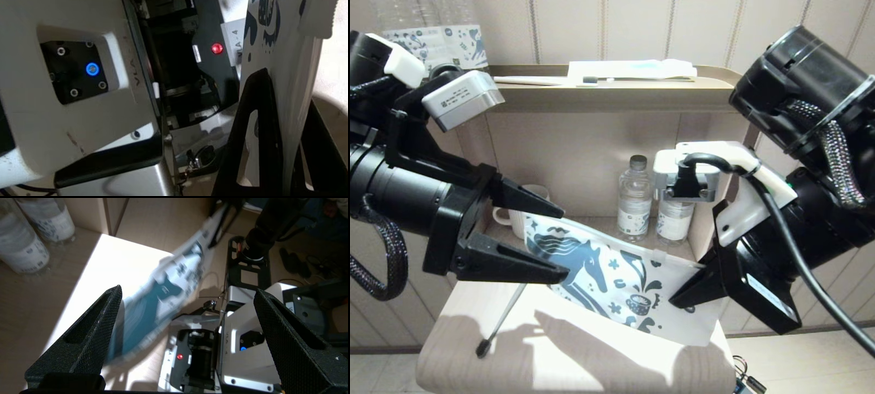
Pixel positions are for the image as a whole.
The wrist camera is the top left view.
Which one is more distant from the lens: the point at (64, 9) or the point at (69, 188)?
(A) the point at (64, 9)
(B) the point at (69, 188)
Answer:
B
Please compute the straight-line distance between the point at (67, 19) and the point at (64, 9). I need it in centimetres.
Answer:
0.9 cm
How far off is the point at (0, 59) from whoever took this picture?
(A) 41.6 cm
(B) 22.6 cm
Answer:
B
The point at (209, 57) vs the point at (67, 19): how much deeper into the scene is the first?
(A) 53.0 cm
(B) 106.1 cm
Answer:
A
